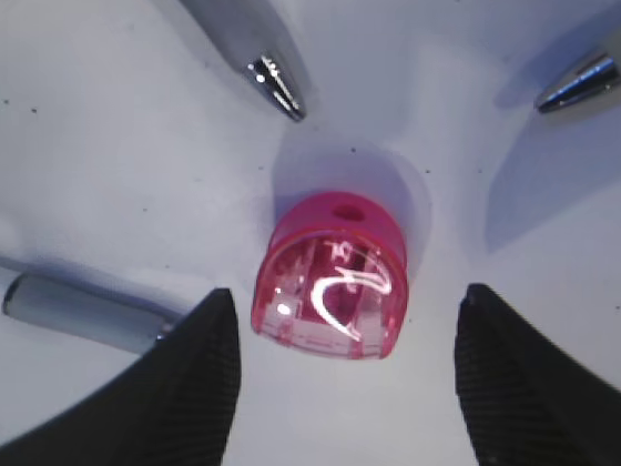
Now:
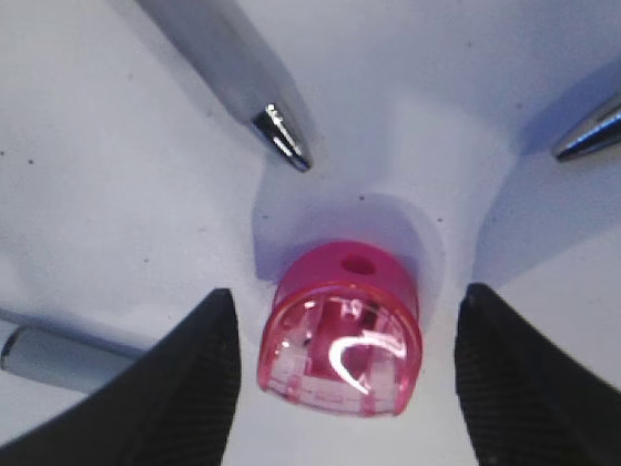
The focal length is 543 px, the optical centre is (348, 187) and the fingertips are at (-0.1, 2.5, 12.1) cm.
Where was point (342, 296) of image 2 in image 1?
[332, 240]
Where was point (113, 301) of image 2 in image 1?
[112, 250]
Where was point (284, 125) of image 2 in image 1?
[281, 78]
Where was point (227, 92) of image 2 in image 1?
[225, 41]
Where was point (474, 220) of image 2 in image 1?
[461, 172]
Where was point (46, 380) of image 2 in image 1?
[48, 324]
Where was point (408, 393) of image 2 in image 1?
[394, 336]
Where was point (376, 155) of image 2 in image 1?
[367, 107]
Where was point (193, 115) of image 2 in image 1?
[192, 67]
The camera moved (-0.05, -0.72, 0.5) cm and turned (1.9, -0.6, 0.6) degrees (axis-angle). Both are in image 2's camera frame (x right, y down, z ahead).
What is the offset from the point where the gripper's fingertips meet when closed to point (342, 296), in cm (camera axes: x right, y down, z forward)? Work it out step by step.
In image 1: (332, 240)
Lens distortion: small
Without the rotation = (332, 240) rotated by (-1.9, 0.6, -0.6) degrees = (338, 258)
Disparity in y = 258 - 296 = -38 px
Pixels from centre = 258 - 187 = 71 px
Depth = (focal length * move down - pixels from centre * move ahead) / disparity = (543 * (-0.72) - 71 * 0.5) / (-38) = (-390.96 - 35.5) / (-38) = -426.46 / (-38) = 11.2 cm
Right of the camera = (x - centre x) * depth / focal length = (342 - 348) * 11.2 / 543 = -0.1 cm
Down from the camera = (y - centre y) * depth / focal length = (296 - 187) * 11.2 / 543 = 2.2 cm
From the fingertips = (right, down, depth) - fingertips = (-0.1, 2.2, 11.2) - (-0.1, 2.5, 12.1) = (0.0, -0.3, -0.9) cm
Is that point where the fingertips would close? yes
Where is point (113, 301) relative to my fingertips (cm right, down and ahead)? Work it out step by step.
In image 1: (112, 250)
Lens distortion: small
Without the rotation = (112, 250) rotated by (-1.9, 0.6, -0.6) degrees = (118, 270)
Disparity in y = 270 - 301 = -31 px
Pixels from centre = 270 - 187 = 83 px
Depth = (focal length * move down - pixels from centre * move ahead) / disparity = (543 * (-0.72) - 83 * 0.5) / (-31) = (-390.96 - 41.5) / (-31) = -432.46 / (-31) = 14.0 cm
Right of the camera = (x - centre x) * depth / focal length = (113 - 348) * 14.0 / 543 = -6.1 cm
Down from the camera = (y - centre y) * depth / focal length = (301 - 187) * 14.0 / 543 = 2.9 cm
From the fingertips = (right, down, depth) - fingertips = (-6.1, 2.9, 14.0) - (-0.1, 2.5, 12.1) = (-6.0, 0.4, 1.9) cm
Is that point where the fingertips would close? no
